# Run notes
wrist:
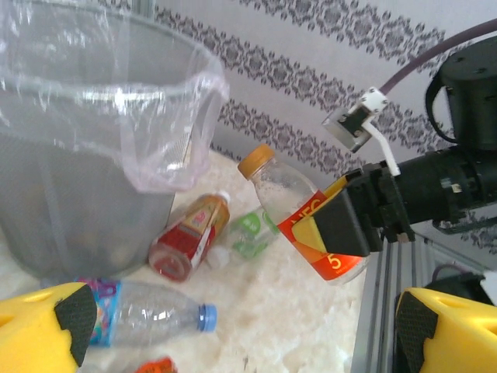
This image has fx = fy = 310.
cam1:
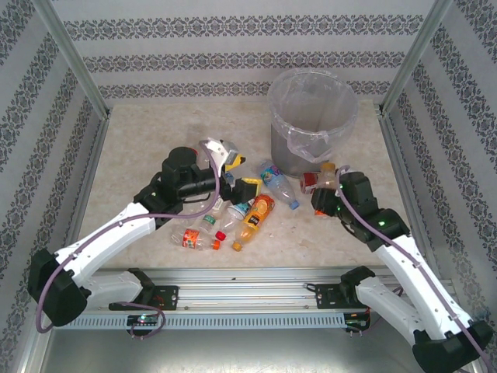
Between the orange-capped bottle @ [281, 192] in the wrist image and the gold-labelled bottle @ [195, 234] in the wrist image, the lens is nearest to the orange-capped bottle.
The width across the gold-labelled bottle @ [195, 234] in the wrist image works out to 63mm.
